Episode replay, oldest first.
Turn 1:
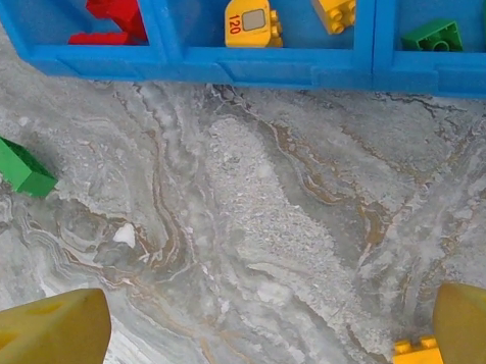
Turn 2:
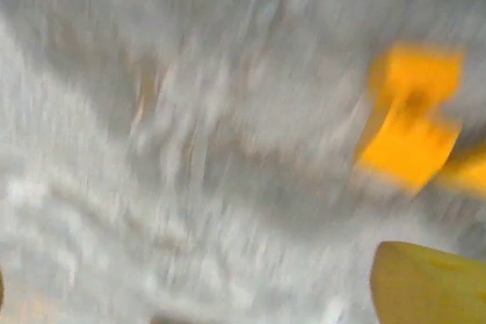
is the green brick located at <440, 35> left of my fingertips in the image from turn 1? Nope.
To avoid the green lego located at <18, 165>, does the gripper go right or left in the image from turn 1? Right.
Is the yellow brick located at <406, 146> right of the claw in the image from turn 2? Yep.
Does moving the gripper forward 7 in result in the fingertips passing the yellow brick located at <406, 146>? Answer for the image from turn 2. Yep.
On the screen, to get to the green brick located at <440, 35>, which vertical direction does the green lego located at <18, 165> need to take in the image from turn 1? Up.
